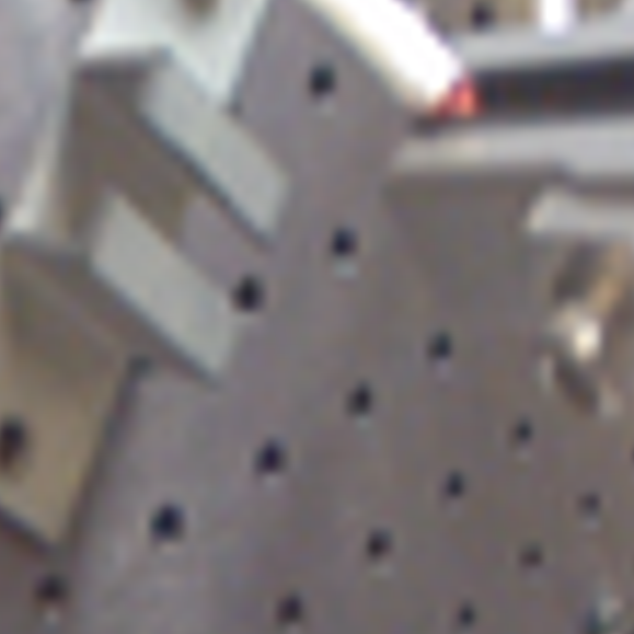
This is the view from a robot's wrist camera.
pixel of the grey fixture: (97, 247)
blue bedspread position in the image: blue bedspread not visible
